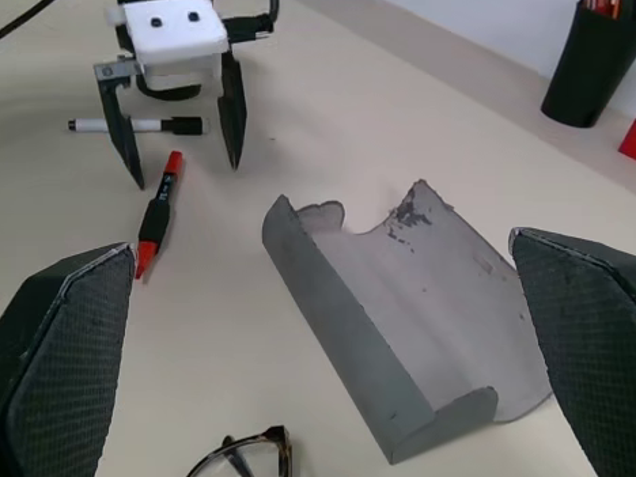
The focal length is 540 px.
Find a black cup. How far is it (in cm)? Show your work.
Position in the image: (574, 94)
Edge pixels: (578, 127), (617, 20)
Span in the image = √((617 - 578)² + (127 - 20)²) = 114 px
True span ≈ 11.8 cm
Distance from the camera = focal length × true span / span in the image = 540 × 11.8 / 114 = 55.9 cm
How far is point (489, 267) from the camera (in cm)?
30.7
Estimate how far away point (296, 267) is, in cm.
30.2
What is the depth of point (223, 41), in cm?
29.0
